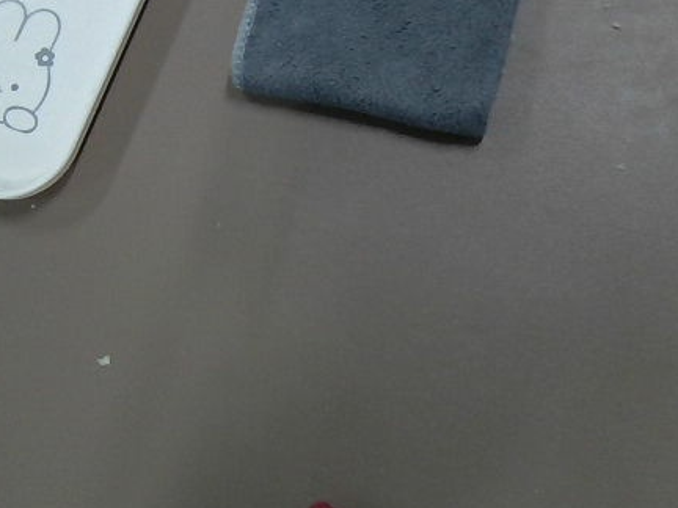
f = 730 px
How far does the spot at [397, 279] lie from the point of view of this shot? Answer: 32.4cm.
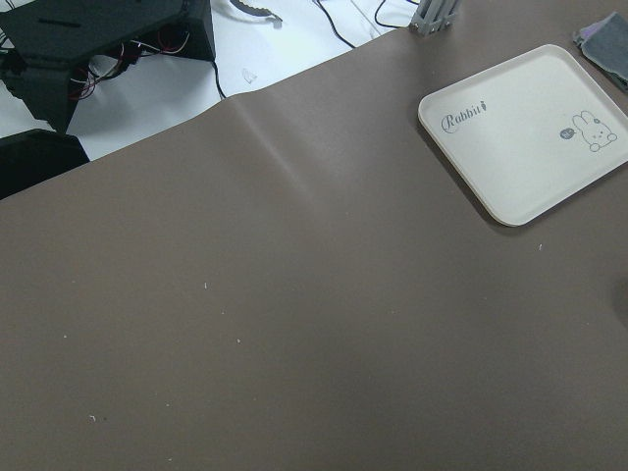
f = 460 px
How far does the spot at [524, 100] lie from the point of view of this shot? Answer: 68.2cm.
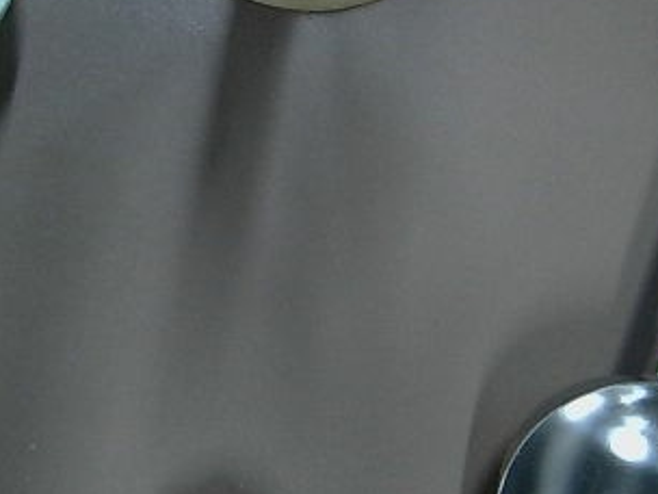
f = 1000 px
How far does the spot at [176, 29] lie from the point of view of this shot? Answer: 39.4cm.
